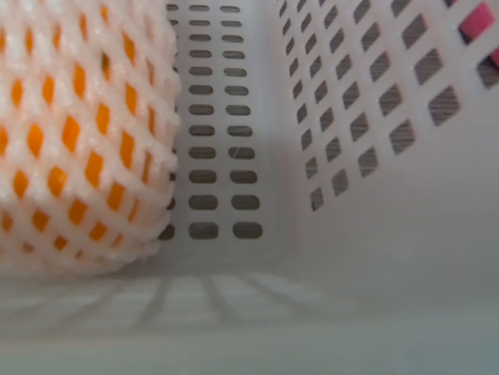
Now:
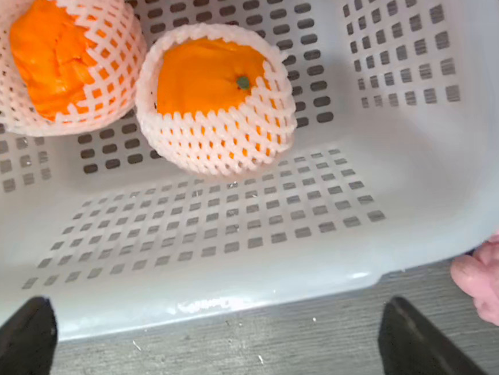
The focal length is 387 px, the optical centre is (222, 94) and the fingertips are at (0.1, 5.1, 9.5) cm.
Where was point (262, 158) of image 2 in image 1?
[78, 186]
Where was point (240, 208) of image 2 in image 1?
out of view
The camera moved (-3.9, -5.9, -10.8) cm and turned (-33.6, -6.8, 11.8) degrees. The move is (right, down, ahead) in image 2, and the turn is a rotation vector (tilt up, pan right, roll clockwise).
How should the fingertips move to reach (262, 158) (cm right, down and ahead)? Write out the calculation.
Match in image 1: (78, 186)
Lens distortion: small
Without the rotation = (78, 186) rotated by (33.6, 6.8, -11.8) degrees = (125, -23)
Disparity in y = -23 - 158 = -181 px
Pixels from centre = -23 - 94 = -117 px
Depth = (focal length × move down - pixels from centre × move ahead) / disparity = (387 × (-5.9) - (-117) × (-10.8)) / (-181) = (-2283.3 - 1263.6) / (-181) = -3546.9 / (-181) = 19.6 cm
Right of the camera ≈ 2.0 cm
Down from the camera ≈ 3.0 cm
Offset = (right, down, depth) - fingertips = (2.0, 3.0, 19.6) - (0.1, 5.1, 9.5) = (1.9, -2.1, 10.1) cm
Is that point where the fingertips would close? no
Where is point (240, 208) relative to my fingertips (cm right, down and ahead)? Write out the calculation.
Match in image 1: out of view, so can't triangulate
Estimated depth ≈ 20.3 cm
Right of the camera ≈ 0.9 cm
Down from the camera ≈ 5.6 cm
Offset = (right, down, depth) - fingertips = (0.9, 5.6, 20.3) - (0.1, 5.1, 9.5) = (0.8, 0.5, 10.8) cm
Is that point where the fingertips would close? no
